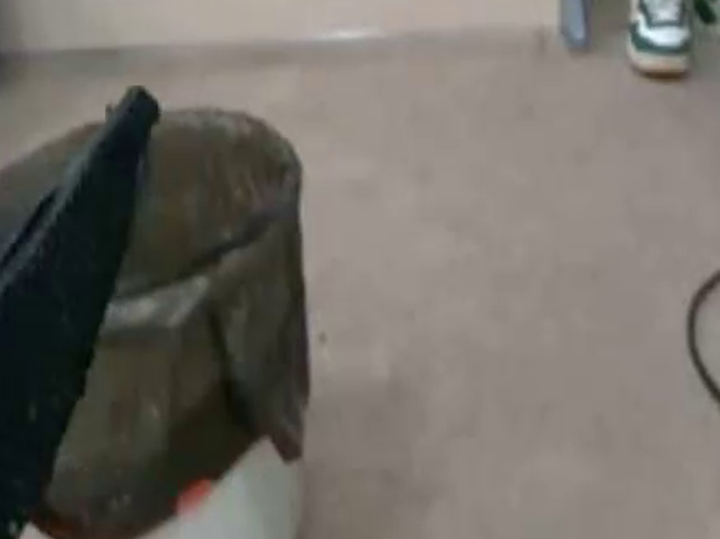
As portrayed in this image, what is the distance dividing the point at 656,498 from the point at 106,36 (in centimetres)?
135.1

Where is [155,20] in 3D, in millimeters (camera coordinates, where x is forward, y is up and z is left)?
(1632, 380, 411)

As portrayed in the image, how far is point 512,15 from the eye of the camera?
1.528 m

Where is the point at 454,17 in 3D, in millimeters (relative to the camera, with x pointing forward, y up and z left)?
(1547, 374, -187)

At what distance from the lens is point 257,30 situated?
1.612 meters

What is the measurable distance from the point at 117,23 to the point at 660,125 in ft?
3.538

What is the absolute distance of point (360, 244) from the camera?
40.61 inches

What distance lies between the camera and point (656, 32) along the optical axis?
4.316 feet

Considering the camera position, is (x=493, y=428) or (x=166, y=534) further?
(x=493, y=428)

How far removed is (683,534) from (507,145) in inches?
24.56

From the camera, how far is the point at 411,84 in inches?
54.64

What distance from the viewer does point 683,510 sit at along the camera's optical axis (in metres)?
0.658

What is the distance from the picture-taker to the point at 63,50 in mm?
1685

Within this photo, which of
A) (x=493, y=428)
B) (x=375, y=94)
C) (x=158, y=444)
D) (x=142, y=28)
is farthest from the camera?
(x=142, y=28)

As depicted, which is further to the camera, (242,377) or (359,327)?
(359,327)

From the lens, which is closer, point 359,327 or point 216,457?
point 216,457

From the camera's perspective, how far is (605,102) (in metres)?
1.257

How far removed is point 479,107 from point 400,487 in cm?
68.4

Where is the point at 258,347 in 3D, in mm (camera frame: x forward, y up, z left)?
(564, -38, 67)

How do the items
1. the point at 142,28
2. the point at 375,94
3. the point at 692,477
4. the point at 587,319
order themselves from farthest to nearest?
the point at 142,28 > the point at 375,94 > the point at 587,319 > the point at 692,477

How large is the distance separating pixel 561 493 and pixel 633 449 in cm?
8.0

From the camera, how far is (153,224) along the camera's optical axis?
2.355 ft

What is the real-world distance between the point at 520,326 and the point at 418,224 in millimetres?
227
